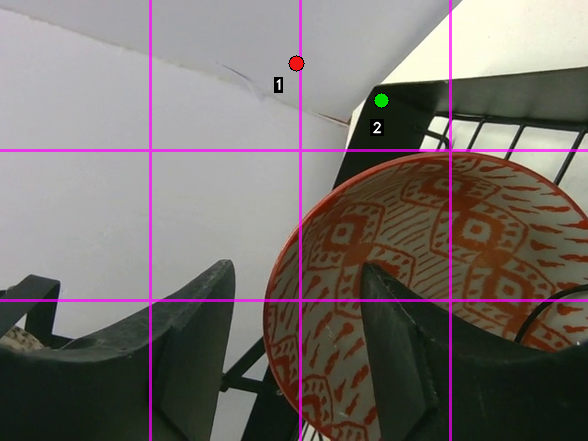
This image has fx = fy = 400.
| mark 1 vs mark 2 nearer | mark 2 |
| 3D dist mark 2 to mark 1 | 26 cm |
